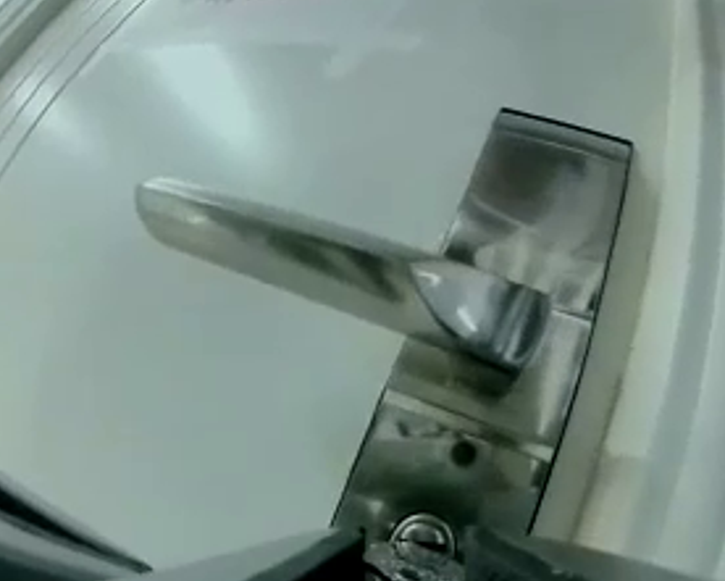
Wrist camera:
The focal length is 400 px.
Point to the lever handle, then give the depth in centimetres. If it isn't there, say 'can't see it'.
(311, 258), 10.1 cm

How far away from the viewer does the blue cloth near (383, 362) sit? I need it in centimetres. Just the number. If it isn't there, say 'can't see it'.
can't see it

